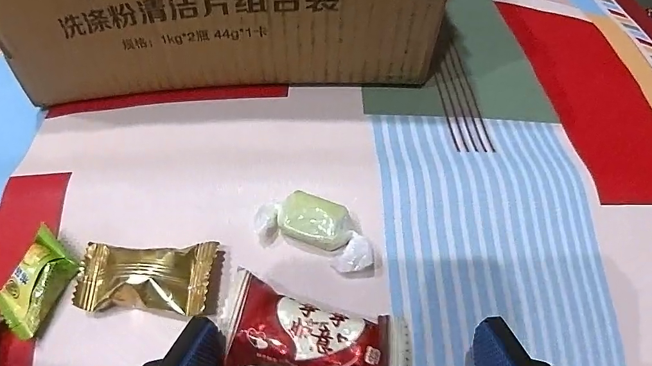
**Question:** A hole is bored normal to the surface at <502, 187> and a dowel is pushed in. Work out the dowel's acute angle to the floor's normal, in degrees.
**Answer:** 0 deg

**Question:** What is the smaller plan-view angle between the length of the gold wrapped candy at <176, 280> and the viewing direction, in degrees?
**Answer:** 88 deg

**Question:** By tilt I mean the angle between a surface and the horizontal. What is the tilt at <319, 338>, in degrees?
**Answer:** 2 deg

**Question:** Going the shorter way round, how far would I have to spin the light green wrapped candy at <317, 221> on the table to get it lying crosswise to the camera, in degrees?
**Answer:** 23 deg

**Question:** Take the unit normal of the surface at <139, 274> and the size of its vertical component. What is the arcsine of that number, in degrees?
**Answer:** 83 deg

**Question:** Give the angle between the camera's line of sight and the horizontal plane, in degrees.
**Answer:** 55 deg

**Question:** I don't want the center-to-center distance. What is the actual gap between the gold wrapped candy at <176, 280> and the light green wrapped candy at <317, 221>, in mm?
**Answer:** 17 mm

